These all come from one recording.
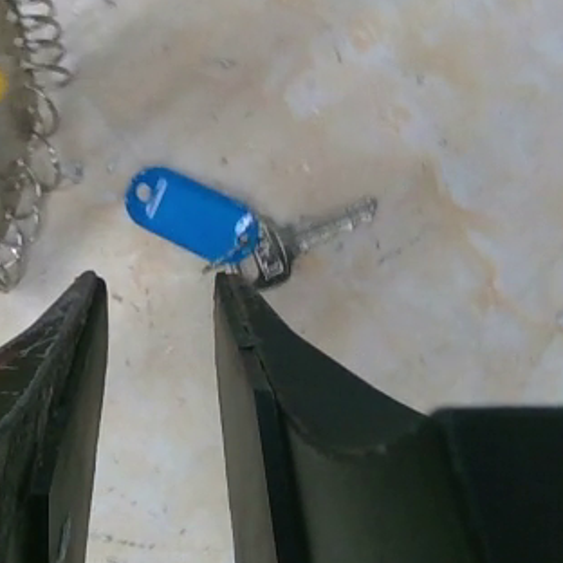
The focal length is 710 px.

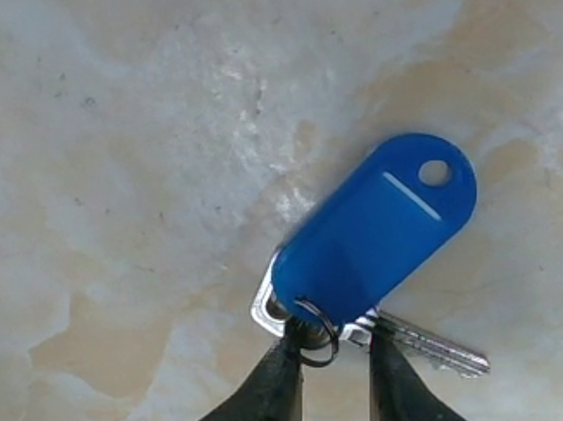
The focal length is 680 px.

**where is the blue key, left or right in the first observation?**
left

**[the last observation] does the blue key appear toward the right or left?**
right

